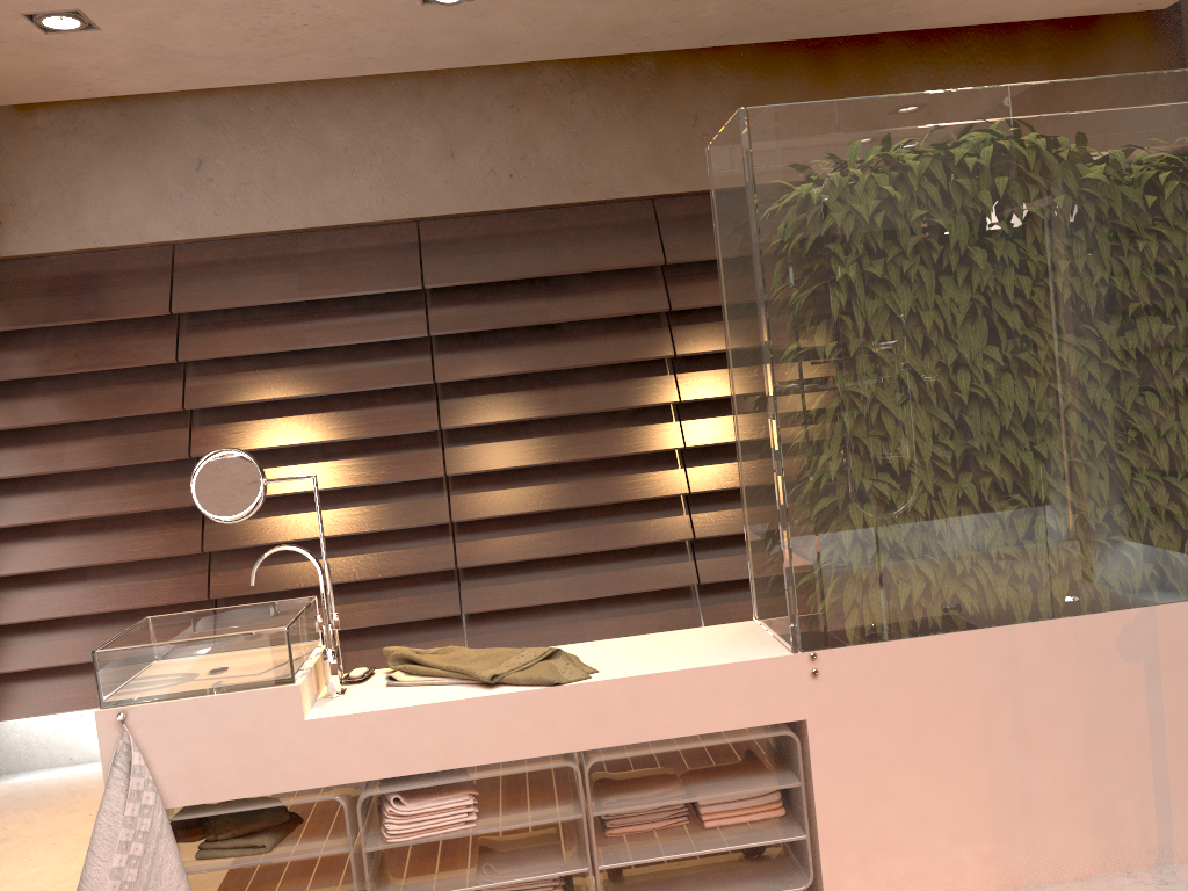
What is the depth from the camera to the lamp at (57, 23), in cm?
307.0
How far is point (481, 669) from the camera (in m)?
2.418
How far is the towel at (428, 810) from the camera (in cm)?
233.5
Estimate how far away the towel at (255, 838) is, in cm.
233.3
